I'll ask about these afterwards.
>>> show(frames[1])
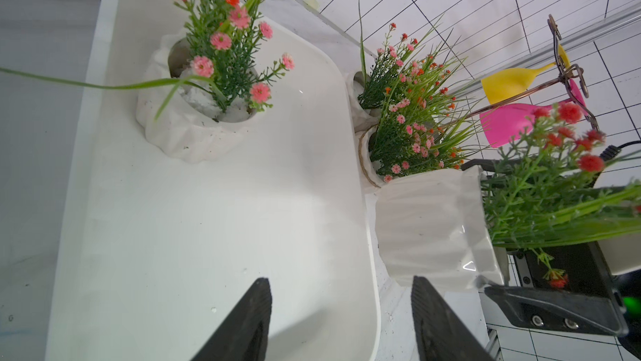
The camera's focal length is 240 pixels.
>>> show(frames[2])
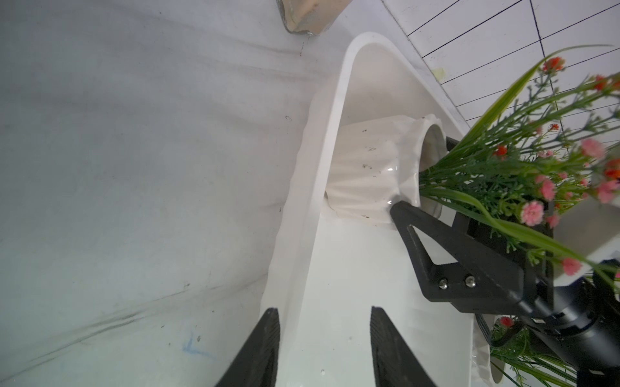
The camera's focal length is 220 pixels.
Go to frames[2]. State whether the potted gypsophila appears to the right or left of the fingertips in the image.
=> Right
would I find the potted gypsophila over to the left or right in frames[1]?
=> Right
